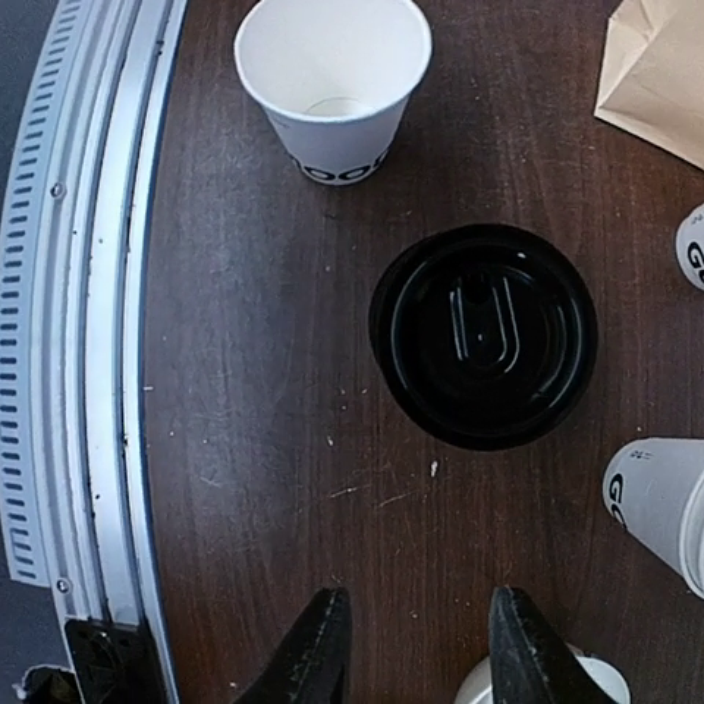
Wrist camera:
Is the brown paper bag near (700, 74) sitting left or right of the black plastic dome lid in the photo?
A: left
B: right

B

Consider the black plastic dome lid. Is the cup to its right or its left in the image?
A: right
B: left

B

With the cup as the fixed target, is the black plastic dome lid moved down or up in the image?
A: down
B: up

B

